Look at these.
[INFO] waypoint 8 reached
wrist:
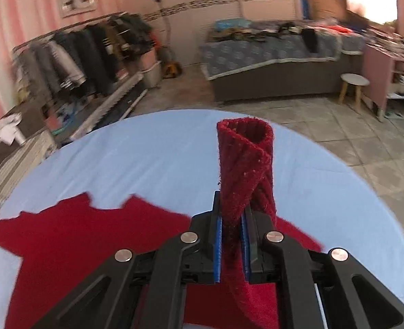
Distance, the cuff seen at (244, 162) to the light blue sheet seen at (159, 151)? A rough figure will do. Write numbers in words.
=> Forty-six centimetres
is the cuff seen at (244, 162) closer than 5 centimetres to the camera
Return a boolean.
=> False
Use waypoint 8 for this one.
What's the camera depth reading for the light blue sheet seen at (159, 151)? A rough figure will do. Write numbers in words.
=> Fifty-four centimetres
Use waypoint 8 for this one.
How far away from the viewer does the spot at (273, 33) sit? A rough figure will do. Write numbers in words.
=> One hundred sixty-one centimetres
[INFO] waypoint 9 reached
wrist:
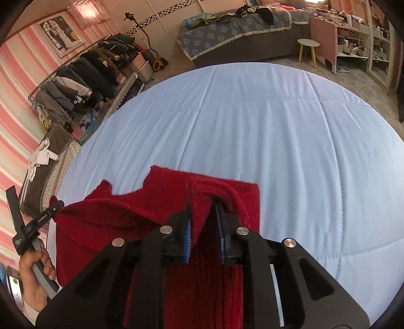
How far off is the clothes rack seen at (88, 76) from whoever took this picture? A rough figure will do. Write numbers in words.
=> One hundred twenty-seven centimetres
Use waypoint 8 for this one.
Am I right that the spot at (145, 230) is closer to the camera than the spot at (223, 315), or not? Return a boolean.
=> False
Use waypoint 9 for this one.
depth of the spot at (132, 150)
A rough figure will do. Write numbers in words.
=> Thirty-three centimetres
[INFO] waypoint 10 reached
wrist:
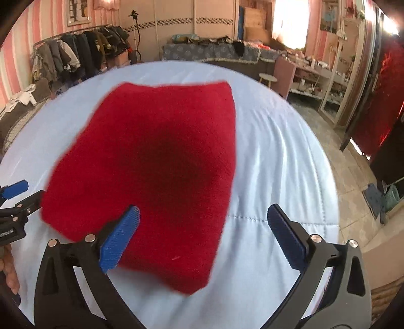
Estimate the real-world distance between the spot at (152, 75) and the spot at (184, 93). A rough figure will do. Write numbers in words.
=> Forty-two centimetres
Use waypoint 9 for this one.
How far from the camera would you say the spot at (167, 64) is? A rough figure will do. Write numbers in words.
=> Two hundred ninety-four centimetres
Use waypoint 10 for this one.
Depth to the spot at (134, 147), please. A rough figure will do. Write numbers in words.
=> Fourteen centimetres
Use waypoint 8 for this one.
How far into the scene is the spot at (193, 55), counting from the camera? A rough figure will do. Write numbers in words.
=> Three hundred sixty-four centimetres
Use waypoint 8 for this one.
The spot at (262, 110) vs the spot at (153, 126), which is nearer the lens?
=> The spot at (153, 126)
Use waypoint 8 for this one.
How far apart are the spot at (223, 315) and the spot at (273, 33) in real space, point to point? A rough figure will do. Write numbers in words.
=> Two hundred seven centimetres
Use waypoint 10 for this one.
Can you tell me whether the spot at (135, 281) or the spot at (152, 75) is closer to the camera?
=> The spot at (135, 281)
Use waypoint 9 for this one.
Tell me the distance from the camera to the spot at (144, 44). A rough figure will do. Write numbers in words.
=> Two hundred forty-seven centimetres
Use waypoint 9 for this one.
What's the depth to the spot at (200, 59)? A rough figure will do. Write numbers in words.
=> One hundred fifty-eight centimetres
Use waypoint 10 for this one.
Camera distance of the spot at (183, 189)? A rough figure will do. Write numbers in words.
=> Twelve centimetres
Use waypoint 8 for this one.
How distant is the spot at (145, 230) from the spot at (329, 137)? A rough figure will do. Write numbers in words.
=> One hundred sixty-one centimetres
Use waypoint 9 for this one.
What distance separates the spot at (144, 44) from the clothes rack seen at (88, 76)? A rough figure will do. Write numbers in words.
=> One hundred ninety-one centimetres
